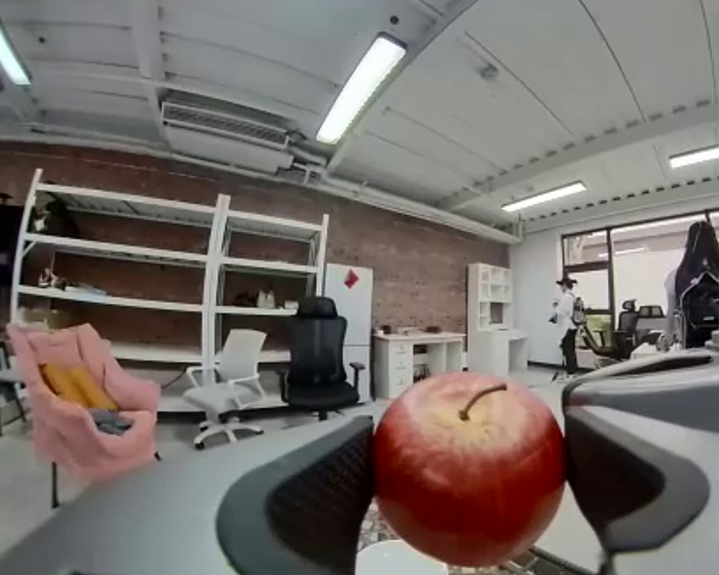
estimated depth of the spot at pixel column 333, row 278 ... 2.40 metres
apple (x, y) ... column 468, row 466
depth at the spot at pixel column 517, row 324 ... 3.58 metres
